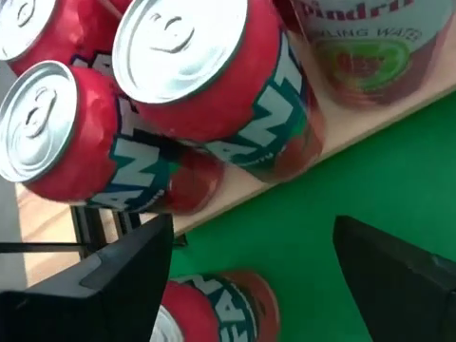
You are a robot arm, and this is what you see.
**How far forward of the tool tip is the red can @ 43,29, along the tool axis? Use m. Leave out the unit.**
0.059

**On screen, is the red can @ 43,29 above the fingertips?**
yes

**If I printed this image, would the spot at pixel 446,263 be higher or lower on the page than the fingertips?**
lower

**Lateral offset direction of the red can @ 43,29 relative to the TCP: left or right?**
left

